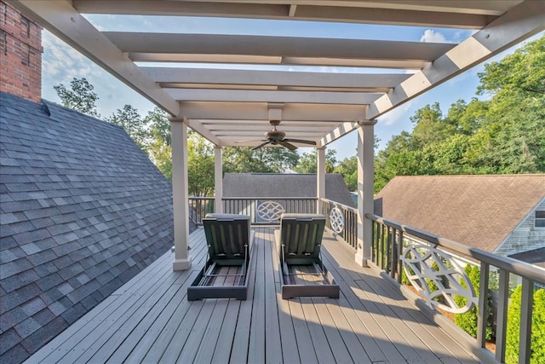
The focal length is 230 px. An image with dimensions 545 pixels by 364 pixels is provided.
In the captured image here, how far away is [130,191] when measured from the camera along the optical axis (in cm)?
530

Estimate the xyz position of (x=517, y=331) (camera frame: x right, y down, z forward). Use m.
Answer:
(3.63, 2.21, 3.40)

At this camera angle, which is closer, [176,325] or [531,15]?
[531,15]

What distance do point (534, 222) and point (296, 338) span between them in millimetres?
10387

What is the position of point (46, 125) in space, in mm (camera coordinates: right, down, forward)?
(-4333, -1077, 4395)

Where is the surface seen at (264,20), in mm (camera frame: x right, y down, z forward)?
(-82, -1626, 2316)

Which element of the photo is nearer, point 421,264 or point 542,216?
point 421,264

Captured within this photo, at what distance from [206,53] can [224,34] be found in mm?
253

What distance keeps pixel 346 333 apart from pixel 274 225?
5107 mm

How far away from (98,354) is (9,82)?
17.1 ft

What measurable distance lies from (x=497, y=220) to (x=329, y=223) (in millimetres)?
6470

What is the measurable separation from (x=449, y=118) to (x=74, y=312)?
30.4 meters

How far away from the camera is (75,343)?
2.13m

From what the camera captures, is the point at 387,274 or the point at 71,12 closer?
the point at 71,12

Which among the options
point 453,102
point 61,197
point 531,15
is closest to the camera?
point 531,15

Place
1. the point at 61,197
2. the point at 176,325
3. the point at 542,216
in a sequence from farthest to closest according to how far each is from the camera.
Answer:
1. the point at 542,216
2. the point at 61,197
3. the point at 176,325

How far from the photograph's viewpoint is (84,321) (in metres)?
2.44

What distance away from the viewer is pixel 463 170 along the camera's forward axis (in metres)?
16.3

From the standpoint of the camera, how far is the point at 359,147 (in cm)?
425

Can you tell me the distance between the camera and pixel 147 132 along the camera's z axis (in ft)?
78.7

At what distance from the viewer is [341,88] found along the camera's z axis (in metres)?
3.23

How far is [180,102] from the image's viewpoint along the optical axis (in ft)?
12.8

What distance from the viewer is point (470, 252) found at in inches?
81.5
